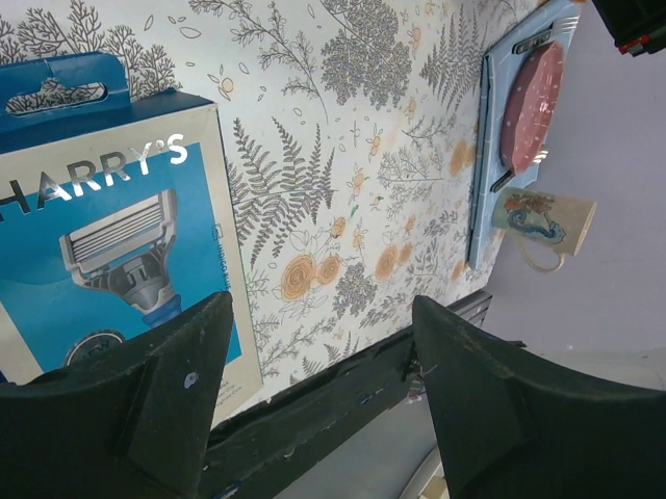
what depth is the floral cloth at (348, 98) at
(a) 62 cm
(b) 126 cm
(c) 15 cm
(d) 30 cm

d

Please report the left/right offset of the box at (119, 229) from the gripper.
(a) right by 8 cm
(b) left by 8 cm

b

Project the fingertip-to-box vector onto the approach axis: how long is it?
(a) 2 cm
(b) 3 cm

b

